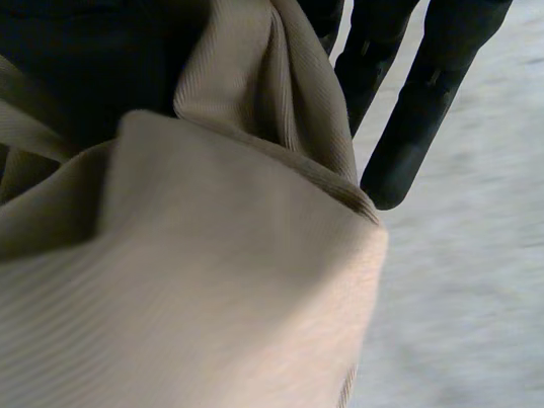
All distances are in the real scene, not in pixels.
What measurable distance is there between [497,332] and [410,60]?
1.282 feet

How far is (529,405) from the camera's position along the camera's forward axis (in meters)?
0.48

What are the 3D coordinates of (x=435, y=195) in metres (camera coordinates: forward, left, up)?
(0.548, -0.222, 0.011)

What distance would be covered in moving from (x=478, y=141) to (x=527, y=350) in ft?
0.89

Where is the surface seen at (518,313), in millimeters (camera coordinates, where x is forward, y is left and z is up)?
(502, -306, -136)

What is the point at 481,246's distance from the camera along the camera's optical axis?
1.719ft

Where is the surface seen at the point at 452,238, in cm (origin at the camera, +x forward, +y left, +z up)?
(53.4, -23.9, -4.5)

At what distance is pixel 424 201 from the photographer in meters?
0.55

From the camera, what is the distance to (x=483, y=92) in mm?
558

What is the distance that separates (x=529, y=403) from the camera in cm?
48.4

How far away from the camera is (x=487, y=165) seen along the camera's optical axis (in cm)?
54.0

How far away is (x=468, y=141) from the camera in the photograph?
0.55 m

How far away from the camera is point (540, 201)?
518 mm

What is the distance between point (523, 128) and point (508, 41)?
0.13m

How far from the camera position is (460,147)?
1.811 feet

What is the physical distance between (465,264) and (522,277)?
67 mm

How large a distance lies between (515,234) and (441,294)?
0.12 meters

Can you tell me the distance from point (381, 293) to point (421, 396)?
134mm
